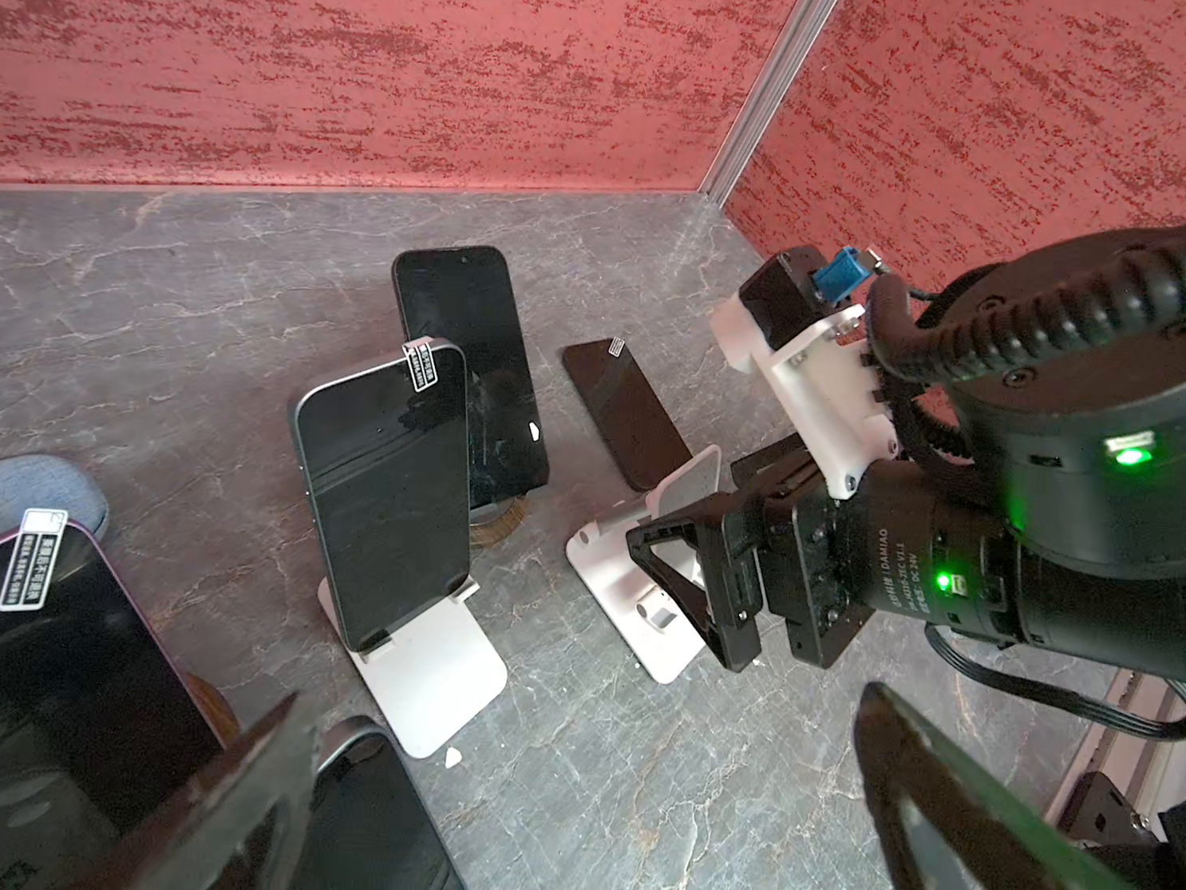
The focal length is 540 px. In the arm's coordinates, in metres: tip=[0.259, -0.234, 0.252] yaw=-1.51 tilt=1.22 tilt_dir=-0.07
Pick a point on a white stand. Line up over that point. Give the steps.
White stand: pixel (436, 674)
Spot straight below the gripper: (415, 854)
Error right in the image ≈ -0.004 m
Error up in the image ≈ 0.076 m
Image right, in the arm's axes = (cos(yaw), sin(yaw)) = (cos(-1.51), sin(-1.51)) = (0.061, -0.998)
Image up, in the arm's axes = (-sin(yaw), cos(yaw)) = (0.998, 0.061)
Move = error right × image right + error up × image up = -0.004 × (0.061, -0.998) + 0.076 × (0.998, 0.061) = (0.076, 0.009) m
New position = tip + move = (0.259, -0.234) + (0.076, 0.009) = (0.335, -0.225) m
Distance to move = √(0.076² + 0.009²) = 0.077 m
Lined up already (within 0.02 m)? 0.077 ≥ 0.02, so no
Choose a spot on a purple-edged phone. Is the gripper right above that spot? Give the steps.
Purple-edged phone: pixel (16, 729)
Spot straight below the gripper: (415, 854)
Error right in the image ≈ -0.141 m
Error up in the image ≈ 0.020 m
Image right, in the arm's axes = (cos(yaw), sin(yaw)) = (cos(-1.51), sin(-1.51)) = (0.061, -0.998)
Image up, in the arm's axes = (-sin(yaw), cos(yaw)) = (0.998, 0.061)
Move = error right × image right + error up × image up = -0.141 × (0.061, -0.998) + 0.020 × (0.998, 0.061) = (0.011, 0.142) m
New position = tip + move = (0.259, -0.234) + (0.011, 0.142) = (0.270, -0.092) m
Distance to move = √(0.011² + 0.142²) = 0.142 m
Lined up (within 0.02 m)? 0.142 ≥ 0.02, so no
